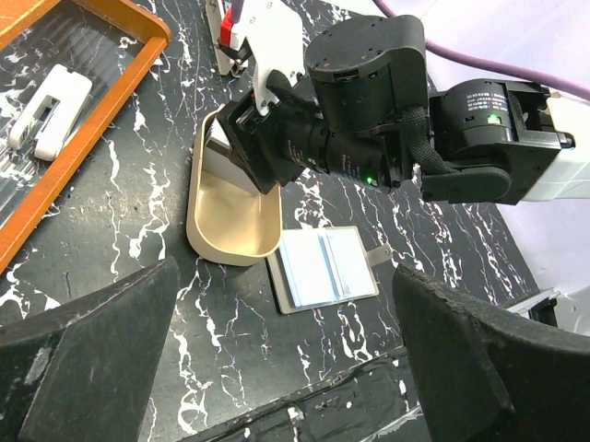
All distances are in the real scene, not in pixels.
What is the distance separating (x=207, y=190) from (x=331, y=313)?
21.4 centimetres

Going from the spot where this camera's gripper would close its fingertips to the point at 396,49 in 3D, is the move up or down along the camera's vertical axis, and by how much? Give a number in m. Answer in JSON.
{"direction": "up", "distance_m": 0.113}

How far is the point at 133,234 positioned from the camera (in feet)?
1.212

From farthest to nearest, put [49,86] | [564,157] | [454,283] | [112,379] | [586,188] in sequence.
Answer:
[454,283]
[49,86]
[586,188]
[564,157]
[112,379]

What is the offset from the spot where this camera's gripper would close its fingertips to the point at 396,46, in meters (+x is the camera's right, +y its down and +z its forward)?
(0.060, -0.114, 0.044)

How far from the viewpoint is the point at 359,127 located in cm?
23.1

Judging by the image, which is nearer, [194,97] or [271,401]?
[271,401]

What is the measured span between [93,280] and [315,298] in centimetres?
23.7

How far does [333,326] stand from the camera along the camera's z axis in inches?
17.50

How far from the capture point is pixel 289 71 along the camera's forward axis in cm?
29.3

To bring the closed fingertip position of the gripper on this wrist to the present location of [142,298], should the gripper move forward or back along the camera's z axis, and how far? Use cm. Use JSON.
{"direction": "back", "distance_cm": 3.6}

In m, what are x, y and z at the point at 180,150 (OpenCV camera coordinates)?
(-0.131, -0.089, 0.439)

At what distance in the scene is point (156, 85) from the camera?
0.462 meters

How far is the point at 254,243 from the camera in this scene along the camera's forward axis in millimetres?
430

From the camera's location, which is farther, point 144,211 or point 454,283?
point 454,283

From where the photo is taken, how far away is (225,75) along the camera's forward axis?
1.726 feet

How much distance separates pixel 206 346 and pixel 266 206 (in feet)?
0.580

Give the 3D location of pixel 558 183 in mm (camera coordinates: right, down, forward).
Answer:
(178, -27, 236)

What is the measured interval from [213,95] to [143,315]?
1.464 ft

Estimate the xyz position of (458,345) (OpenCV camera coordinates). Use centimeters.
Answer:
(4.3, 3.1, 9.1)

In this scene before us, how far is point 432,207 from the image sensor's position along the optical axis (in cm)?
65.6

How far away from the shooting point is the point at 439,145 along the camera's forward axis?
0.247m

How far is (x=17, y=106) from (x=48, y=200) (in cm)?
12.5

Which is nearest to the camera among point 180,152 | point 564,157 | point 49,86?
point 564,157

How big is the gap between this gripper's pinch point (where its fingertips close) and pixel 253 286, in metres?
0.272

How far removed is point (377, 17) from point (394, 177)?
0.105 m

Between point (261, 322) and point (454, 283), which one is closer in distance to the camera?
point (261, 322)
